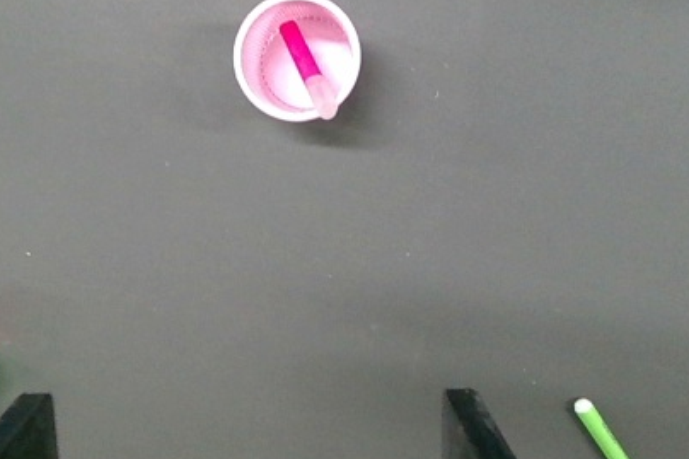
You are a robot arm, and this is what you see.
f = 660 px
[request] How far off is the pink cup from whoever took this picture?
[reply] 48.8 centimeters
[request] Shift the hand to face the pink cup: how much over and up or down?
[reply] right 2.4 centimeters and up 16.4 centimeters
